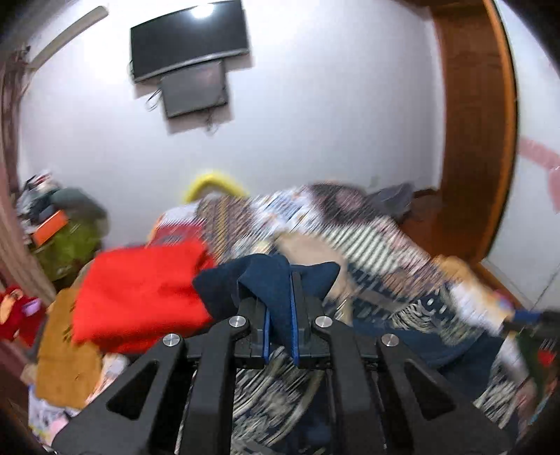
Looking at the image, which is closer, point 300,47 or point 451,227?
point 300,47

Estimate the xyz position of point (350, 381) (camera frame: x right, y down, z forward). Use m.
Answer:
(0.020, 0.044, 0.047)

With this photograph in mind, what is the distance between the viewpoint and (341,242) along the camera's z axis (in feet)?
1.855

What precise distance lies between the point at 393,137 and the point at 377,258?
1416 mm

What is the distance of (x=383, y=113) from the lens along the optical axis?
1346mm

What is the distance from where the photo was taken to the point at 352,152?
146.1 centimetres

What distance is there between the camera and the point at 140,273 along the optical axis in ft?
0.956

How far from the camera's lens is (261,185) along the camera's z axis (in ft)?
4.724

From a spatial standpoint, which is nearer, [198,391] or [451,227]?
[198,391]

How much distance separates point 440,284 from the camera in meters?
0.338

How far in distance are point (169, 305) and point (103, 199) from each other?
1486 mm

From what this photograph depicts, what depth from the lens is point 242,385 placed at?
226 millimetres

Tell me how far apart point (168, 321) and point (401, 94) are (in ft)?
6.365

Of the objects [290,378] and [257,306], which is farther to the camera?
[290,378]

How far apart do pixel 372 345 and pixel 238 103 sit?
1364 mm

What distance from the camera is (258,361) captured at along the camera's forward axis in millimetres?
65

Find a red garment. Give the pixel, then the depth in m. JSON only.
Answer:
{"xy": [140, 294], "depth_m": 0.255}

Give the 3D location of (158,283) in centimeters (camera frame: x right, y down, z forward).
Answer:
(-17.9, 8.4, 27.3)
